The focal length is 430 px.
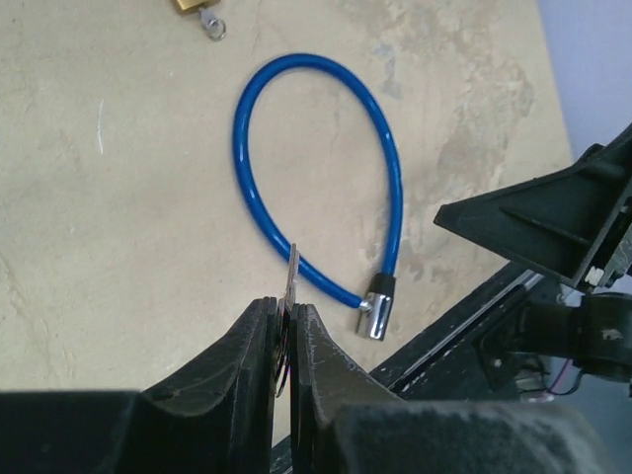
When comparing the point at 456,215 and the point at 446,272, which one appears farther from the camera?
the point at 446,272

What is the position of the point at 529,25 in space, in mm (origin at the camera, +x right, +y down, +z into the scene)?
(303, -301, 605)

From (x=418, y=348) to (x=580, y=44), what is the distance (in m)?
0.531

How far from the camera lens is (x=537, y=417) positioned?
0.033 metres

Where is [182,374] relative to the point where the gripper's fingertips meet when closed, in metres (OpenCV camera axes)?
(-0.015, 0.002, -0.065)

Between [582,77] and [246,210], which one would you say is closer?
[246,210]

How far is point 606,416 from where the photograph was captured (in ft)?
2.221

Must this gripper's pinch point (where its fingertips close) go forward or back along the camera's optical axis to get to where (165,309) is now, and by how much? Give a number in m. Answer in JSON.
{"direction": "forward", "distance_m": 0.147}

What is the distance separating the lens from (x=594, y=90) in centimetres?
64.2

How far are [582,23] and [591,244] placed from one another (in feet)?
1.870

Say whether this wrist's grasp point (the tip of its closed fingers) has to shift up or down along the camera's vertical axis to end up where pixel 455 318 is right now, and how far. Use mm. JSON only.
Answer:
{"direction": "down", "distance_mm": 66}

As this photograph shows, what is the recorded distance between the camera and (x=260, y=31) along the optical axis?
34.9 cm

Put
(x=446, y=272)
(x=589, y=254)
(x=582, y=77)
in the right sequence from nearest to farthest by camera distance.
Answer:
(x=589, y=254)
(x=446, y=272)
(x=582, y=77)

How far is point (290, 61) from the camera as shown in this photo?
1.166ft

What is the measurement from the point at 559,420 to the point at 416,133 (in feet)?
1.463

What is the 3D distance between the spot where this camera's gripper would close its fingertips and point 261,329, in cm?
3.9

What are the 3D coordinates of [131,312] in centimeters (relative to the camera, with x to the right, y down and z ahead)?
(-12.4, 5.1, 28.2)

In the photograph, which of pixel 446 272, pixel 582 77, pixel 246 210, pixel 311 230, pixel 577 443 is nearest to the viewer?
pixel 577 443

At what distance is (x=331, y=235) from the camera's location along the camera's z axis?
0.382m

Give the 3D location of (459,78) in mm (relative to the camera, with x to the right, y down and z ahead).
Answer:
(169, -187, 503)

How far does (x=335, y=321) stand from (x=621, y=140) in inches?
9.74

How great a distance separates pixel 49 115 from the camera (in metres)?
0.259

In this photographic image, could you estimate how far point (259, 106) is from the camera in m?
0.346

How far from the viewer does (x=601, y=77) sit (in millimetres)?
632

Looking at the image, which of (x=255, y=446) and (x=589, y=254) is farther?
(x=589, y=254)

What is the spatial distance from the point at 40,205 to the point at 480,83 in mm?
492

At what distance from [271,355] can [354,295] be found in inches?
10.87
